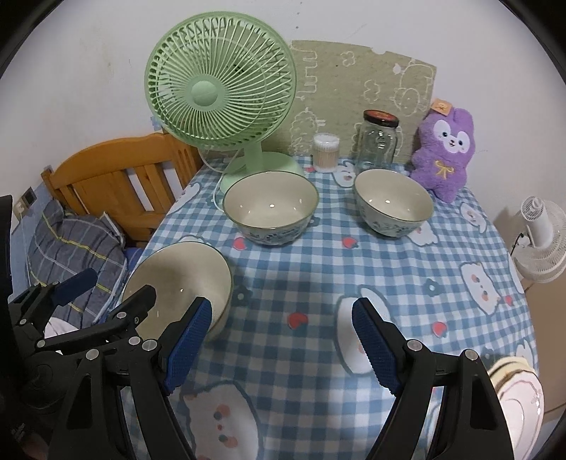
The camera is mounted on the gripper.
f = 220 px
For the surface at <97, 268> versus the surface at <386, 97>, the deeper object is the surface at <97, 268>.
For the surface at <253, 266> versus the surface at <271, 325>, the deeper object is the surface at <253, 266>.
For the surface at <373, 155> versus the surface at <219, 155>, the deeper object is the surface at <219, 155>.
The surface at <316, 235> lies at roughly 32.2cm from the camera.
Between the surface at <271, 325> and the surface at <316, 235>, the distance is 14.9cm.
